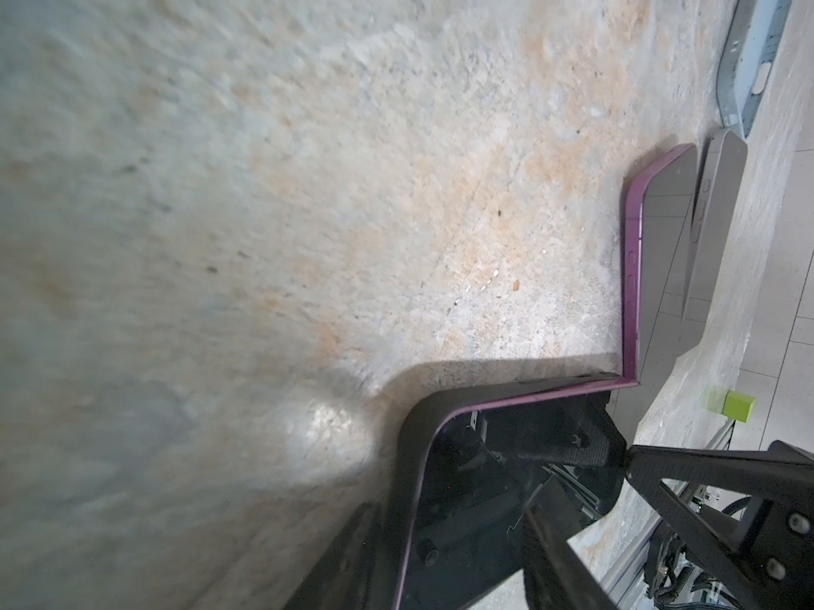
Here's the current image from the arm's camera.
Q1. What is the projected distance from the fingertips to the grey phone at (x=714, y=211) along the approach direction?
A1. 18.1 cm.

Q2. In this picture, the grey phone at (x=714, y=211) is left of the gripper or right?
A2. Right.

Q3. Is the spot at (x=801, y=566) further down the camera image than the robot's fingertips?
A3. Yes.

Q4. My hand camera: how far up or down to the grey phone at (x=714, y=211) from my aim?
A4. Up: 4.8 cm.

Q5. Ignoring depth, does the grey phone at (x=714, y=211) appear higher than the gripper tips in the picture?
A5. Yes.

